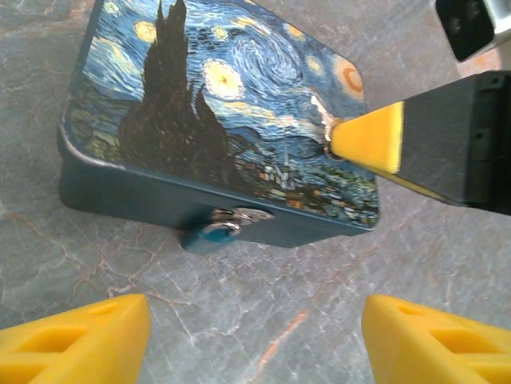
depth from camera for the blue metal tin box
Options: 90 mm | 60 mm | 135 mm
135 mm
